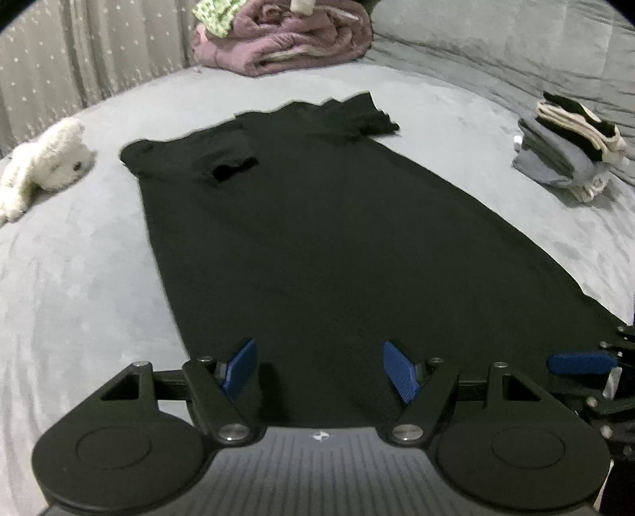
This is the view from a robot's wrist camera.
Depth to the spot at (178, 101), please. (in millimetres)
626mm
Depth to the spot at (543, 379), please. (in millimetres)
165mm
Depth to the black dress at (318, 238), please. (in millimetres)
257mm
Depth to the grey bed at (79, 278), please. (in millimetres)
229mm
